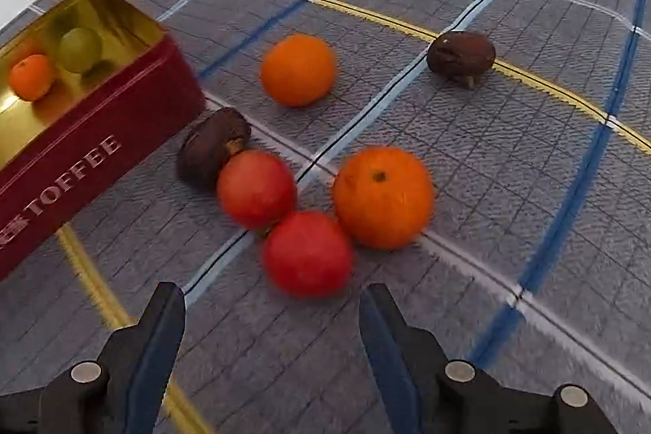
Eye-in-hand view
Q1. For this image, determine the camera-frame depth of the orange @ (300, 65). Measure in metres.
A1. 0.185 m.

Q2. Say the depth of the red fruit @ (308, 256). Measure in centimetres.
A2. 13.1 cm.

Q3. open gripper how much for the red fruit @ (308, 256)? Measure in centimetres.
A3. 3.0 cm.

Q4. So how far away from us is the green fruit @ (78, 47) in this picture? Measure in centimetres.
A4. 26.6 cm.

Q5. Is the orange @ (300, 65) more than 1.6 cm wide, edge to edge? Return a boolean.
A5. True

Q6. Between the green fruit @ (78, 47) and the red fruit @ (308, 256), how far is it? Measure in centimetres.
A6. 23.8 cm.

